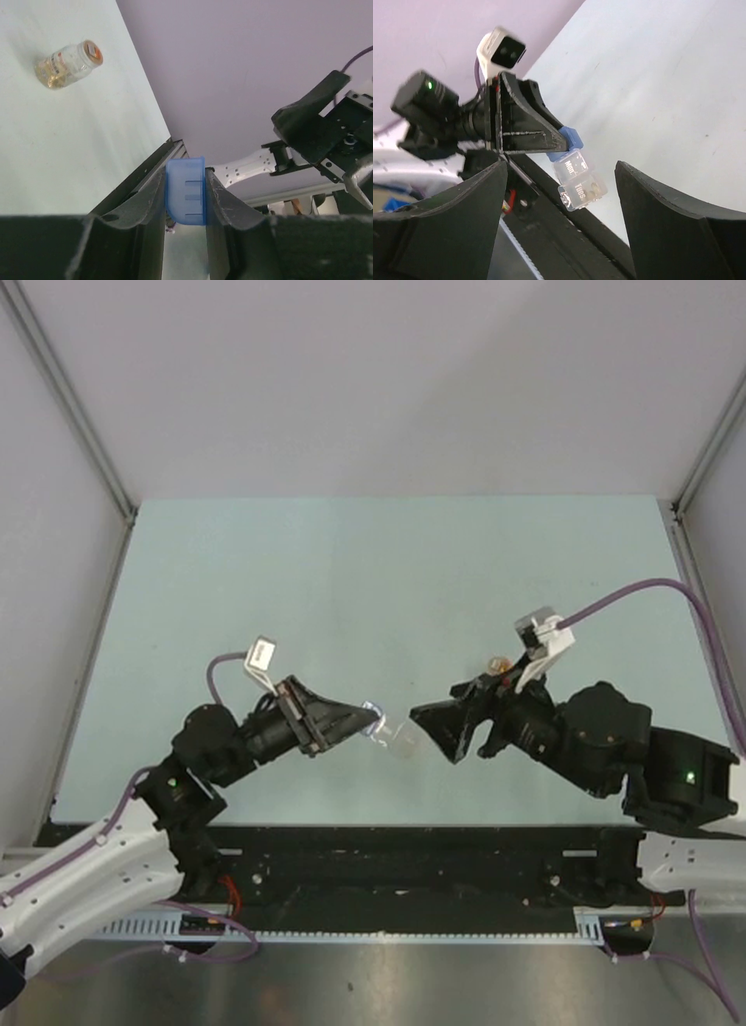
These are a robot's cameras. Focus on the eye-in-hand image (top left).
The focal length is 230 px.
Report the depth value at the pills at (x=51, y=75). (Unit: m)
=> ~0.342 m
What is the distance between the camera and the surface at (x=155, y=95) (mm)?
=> ~821 mm
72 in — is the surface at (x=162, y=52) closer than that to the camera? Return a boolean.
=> true
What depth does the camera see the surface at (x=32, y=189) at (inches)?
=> ~11.5 in
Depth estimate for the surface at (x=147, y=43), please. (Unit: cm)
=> ~77.3 cm
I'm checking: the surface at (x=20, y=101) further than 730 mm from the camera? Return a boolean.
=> false
